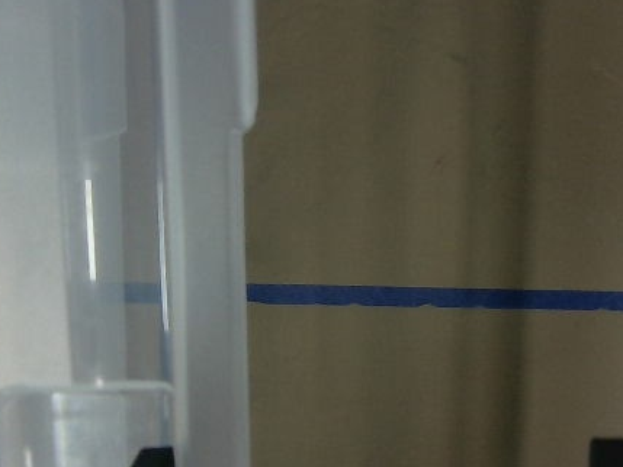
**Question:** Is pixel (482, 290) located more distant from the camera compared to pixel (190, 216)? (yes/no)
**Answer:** Yes.

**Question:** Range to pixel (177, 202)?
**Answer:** Approx. 17 cm.

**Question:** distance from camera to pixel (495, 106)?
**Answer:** Approx. 31 cm.

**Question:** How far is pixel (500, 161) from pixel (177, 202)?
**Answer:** Approx. 20 cm.

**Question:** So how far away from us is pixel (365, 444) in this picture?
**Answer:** Approx. 34 cm.

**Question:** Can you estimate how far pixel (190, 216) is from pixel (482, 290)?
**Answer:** Approx. 20 cm.

